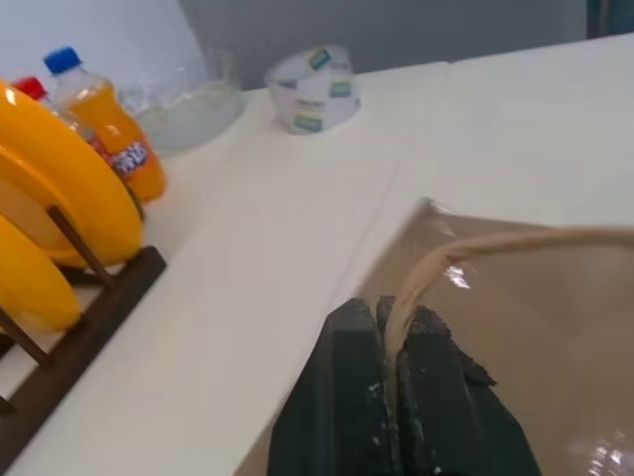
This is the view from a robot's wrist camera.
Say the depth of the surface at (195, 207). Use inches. roughly 19.7in
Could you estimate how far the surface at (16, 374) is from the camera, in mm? roughly 378mm
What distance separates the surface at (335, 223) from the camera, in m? roughly 0.405m
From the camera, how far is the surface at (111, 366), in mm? roughly 358mm
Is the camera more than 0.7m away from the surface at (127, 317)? no
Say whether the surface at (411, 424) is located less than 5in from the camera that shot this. yes
